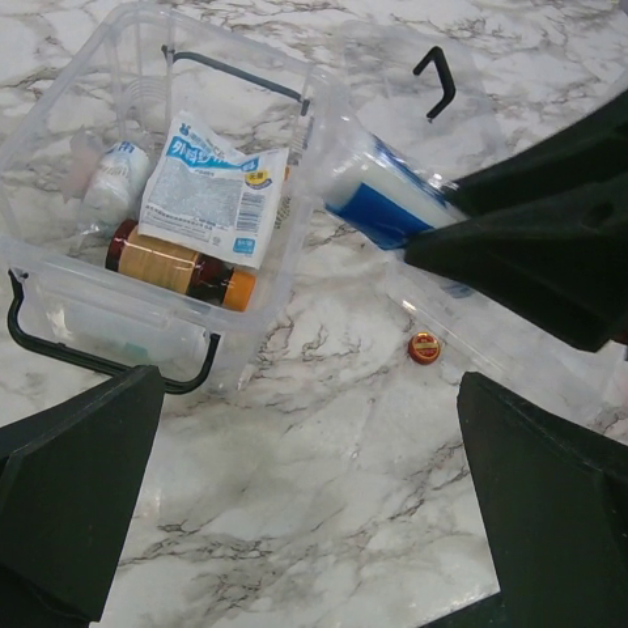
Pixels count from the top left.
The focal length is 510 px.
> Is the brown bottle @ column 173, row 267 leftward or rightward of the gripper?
Left.
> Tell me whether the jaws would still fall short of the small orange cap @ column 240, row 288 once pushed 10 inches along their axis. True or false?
False.
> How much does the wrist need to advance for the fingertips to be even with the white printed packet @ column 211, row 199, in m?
Roughly 0.218 meters.
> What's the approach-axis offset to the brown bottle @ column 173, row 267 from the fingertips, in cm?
Roughly 16.8 centimeters.
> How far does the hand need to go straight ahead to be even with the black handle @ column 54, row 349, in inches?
Roughly 3.2 inches.
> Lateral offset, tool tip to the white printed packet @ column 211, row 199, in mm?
Left 76 millimeters.
